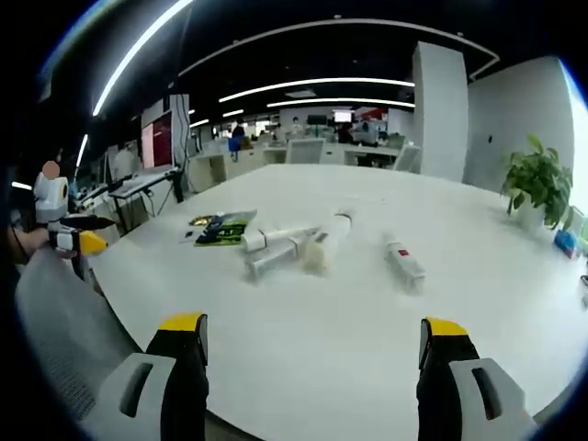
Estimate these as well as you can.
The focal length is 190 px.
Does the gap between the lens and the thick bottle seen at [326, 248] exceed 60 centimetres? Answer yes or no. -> No
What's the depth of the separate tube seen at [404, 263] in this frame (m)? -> 0.248 metres
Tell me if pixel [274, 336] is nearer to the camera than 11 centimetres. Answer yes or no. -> No
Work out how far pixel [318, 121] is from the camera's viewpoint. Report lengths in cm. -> 530.7 centimetres
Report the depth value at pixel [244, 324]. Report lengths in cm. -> 20.4 centimetres
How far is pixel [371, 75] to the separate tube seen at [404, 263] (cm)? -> 541.3 centimetres
